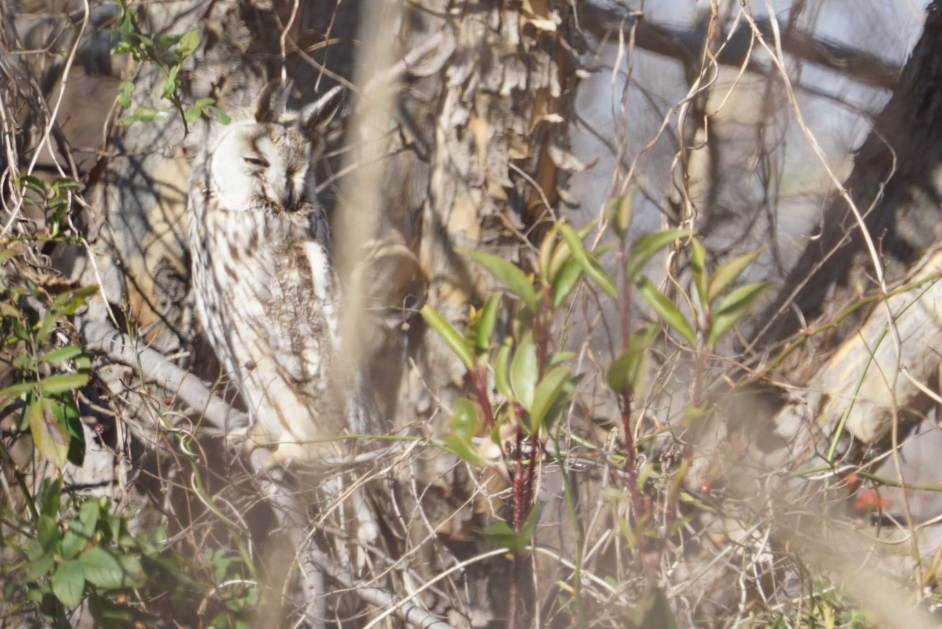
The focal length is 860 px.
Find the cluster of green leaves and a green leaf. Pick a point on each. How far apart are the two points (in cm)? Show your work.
Cluster of green leaves: pixel (523, 345), depth ~ 53.4 cm
Green leaf: pixel (506, 275), depth ~ 51.6 cm
Difference across the image ~ 4.4 cm
Depth difference = 53.4 - 51.6 = 1.8 cm
Distance = sqrt(difference across the image**2 + depth difference**2) = sqrt(4.4**2 + 1.8**2) = 4.8 cm
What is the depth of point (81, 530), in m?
0.795
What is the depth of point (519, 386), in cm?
52.1
